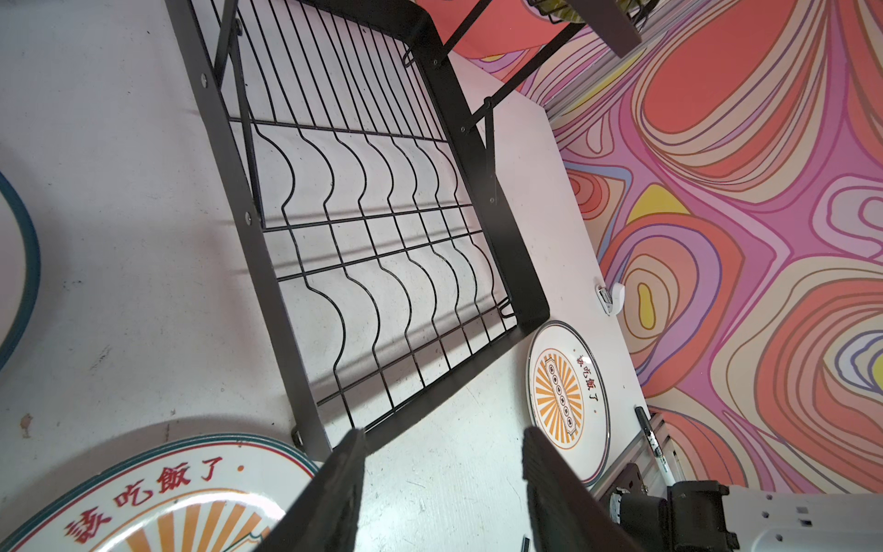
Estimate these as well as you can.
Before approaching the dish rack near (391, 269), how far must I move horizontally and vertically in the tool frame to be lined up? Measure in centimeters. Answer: left: 4.9 cm, down: 4.6 cm
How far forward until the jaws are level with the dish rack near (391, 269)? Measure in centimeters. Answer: 21.0 cm
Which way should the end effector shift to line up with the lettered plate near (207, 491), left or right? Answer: left
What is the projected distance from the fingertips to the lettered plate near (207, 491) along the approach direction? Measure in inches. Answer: 1.9 in
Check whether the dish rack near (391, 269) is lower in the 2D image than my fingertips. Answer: no
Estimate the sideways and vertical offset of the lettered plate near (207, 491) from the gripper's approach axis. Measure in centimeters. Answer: left: 13.9 cm, down: 10.2 cm
